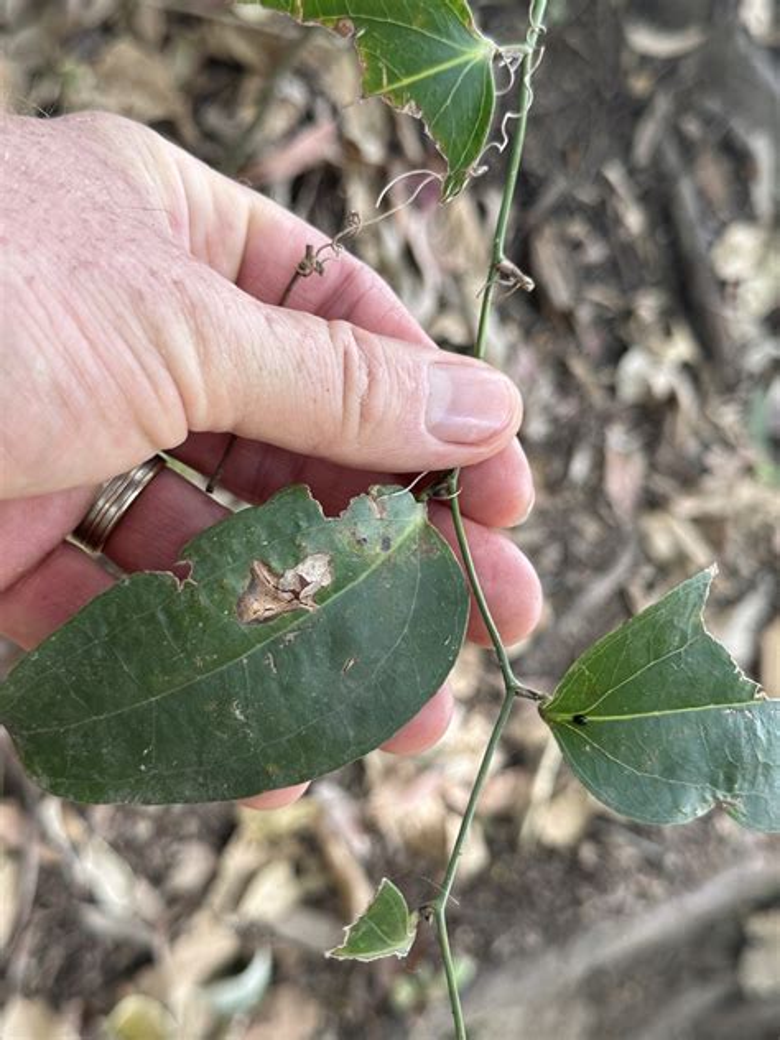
the leaf midrib seen at [232, 659] estimated length - 6.5 cm
